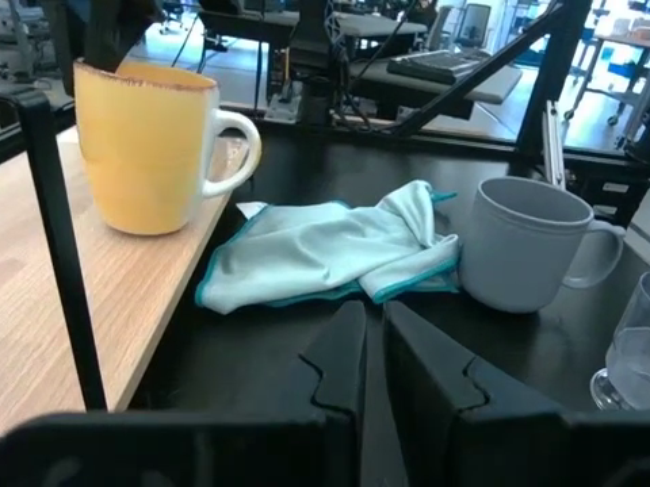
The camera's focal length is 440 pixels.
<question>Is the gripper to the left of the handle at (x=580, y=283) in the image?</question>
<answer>yep</answer>
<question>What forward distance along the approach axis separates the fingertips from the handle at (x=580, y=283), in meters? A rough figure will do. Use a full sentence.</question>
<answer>The handle at (x=580, y=283) lies ahead of the gripper tips, along the gripper axis, by 0.24 meters.</answer>
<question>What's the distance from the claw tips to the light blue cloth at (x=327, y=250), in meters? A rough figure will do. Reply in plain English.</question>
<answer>Straight-line range from the fingertips to the light blue cloth at (x=327, y=250): 0.26 meters.</answer>
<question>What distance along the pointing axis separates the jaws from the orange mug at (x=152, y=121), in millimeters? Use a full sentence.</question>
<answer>The remaining forward travel before the fingers are even with the orange mug at (x=152, y=121) is 163 millimeters.</answer>
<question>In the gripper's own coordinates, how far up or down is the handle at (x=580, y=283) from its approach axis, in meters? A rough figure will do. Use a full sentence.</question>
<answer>The up/down offset of the handle at (x=580, y=283) from the tool axis, in the gripper's own frame, is 0.10 meters down.</answer>
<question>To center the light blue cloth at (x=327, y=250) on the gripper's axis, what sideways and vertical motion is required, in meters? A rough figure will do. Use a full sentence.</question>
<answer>To line the gripper up with the light blue cloth at (x=327, y=250) in its own frame, it should move 0.02 meters to the left and 0.07 meters down.</answer>
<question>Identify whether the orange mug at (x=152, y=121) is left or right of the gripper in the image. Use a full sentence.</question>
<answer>The lateral correction needed for the orange mug at (x=152, y=121) is to the left.</answer>
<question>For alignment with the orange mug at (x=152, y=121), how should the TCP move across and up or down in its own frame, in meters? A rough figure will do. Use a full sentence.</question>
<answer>The alignment correction needed for the orange mug at (x=152, y=121) in the tool frame is 0.12 meters to the left and 0.04 meters up.</answer>
